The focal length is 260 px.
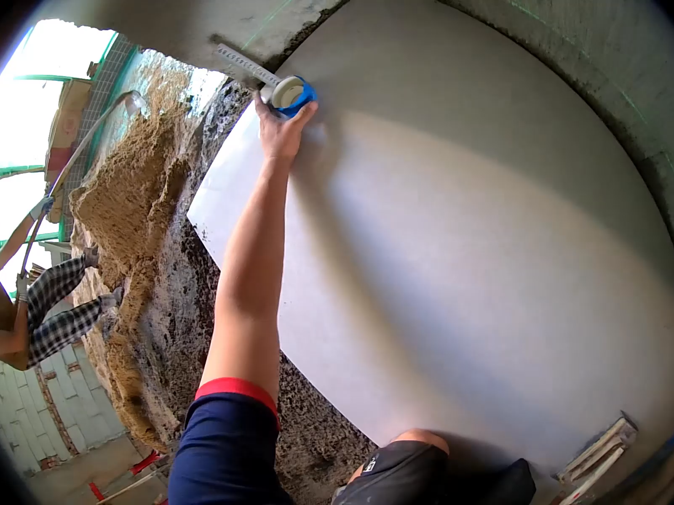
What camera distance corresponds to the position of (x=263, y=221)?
0.340m

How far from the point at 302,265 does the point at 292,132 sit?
0.231 meters

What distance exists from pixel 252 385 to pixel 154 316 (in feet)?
3.527

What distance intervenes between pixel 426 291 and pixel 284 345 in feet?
1.004

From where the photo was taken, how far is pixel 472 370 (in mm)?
339

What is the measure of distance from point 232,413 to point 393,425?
35.7 cm

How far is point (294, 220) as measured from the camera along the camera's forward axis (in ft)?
1.497

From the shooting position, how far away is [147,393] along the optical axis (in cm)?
120.1

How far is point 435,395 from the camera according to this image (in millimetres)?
367

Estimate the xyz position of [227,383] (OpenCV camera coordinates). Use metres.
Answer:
(-0.106, 0.123, 0.209)

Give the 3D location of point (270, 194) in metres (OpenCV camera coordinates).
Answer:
(-0.098, -0.084, 0.362)

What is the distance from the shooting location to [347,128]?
0.390 meters

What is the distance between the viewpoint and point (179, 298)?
2.718 feet

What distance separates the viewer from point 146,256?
87.9 centimetres

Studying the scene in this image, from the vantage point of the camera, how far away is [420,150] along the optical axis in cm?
33.9

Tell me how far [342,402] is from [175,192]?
0.849 metres

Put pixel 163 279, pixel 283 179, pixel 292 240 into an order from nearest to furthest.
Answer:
pixel 283 179, pixel 292 240, pixel 163 279

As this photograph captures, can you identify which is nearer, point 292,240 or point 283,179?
point 283,179

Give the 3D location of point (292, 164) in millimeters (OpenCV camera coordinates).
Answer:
(-82, -161, 449)

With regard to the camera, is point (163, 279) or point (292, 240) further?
point (163, 279)

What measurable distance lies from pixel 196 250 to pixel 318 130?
0.413 metres

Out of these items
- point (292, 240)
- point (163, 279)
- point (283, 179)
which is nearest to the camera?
point (283, 179)
